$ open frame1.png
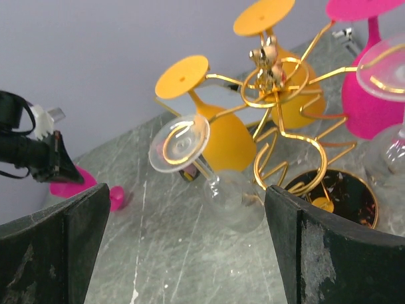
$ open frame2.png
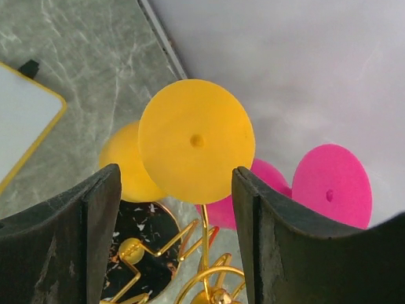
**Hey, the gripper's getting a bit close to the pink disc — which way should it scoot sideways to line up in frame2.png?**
Right.

